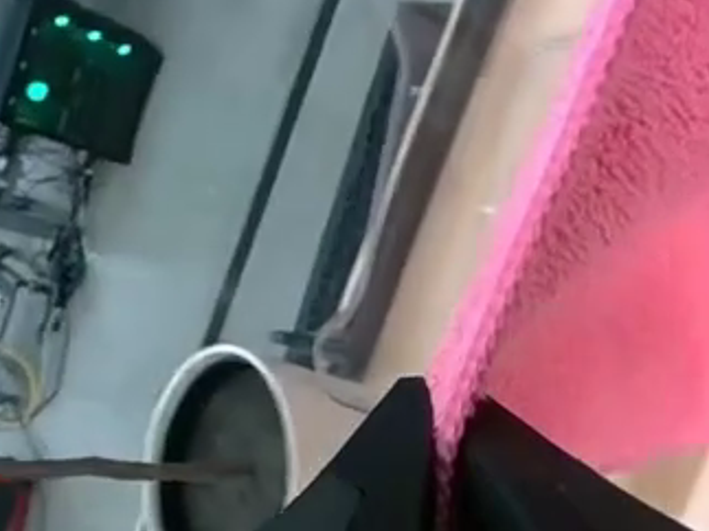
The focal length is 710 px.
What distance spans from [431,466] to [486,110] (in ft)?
1.35

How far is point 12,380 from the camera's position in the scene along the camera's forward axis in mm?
2927

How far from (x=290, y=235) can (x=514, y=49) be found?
1589mm

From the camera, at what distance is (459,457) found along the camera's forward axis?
0.08 m

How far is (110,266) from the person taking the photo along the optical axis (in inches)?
108.31

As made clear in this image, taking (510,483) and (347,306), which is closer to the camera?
(510,483)

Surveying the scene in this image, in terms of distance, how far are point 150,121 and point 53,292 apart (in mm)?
842

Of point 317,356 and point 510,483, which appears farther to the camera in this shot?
point 317,356

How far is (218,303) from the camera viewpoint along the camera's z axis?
2.21m

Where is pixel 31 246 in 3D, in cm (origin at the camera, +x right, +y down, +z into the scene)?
(-137.7, -7.9, 303.1)

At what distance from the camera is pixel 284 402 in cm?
35.5

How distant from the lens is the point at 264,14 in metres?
2.34

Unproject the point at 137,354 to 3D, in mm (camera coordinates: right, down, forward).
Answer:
(-765, 313, 2495)

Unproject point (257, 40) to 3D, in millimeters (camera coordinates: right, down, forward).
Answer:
(-316, -732, 2333)

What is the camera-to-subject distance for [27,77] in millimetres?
2531

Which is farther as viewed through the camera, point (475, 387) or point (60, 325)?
point (60, 325)

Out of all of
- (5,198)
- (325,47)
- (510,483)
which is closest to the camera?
(510,483)

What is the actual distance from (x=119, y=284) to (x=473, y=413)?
2746 mm

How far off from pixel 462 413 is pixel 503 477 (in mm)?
17

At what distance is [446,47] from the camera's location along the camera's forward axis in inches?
18.94

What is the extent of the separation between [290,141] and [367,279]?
1680mm

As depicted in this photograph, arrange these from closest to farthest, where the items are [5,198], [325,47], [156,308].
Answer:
1. [325,47]
2. [156,308]
3. [5,198]

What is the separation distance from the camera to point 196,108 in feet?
8.32
